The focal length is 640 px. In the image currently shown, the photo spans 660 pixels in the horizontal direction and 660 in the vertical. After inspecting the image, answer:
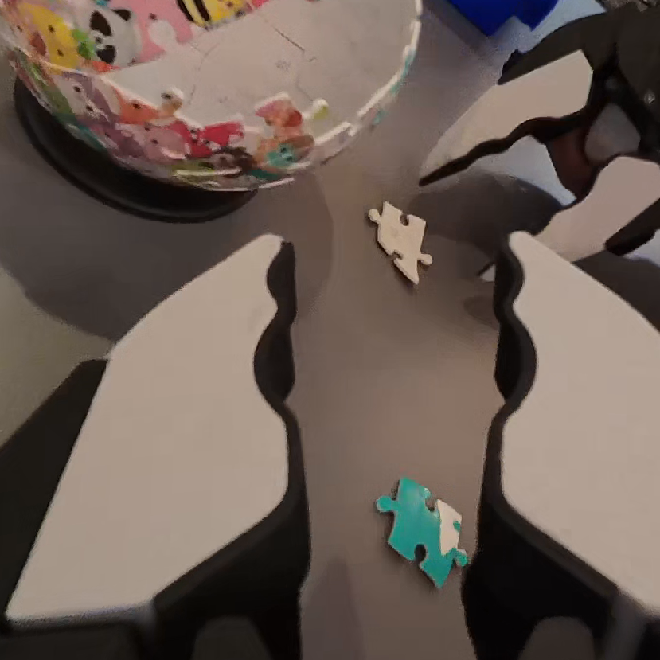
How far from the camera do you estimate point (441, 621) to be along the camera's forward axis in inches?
8.56

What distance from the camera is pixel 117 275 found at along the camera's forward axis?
216 millimetres

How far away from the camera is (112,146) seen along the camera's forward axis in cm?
18.4

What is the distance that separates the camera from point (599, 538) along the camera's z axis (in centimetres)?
6.6

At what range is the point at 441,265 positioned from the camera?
0.977ft

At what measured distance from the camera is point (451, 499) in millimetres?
241

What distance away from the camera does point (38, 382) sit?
191 millimetres

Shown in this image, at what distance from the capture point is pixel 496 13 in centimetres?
41.4

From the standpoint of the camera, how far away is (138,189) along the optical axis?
22.8 cm
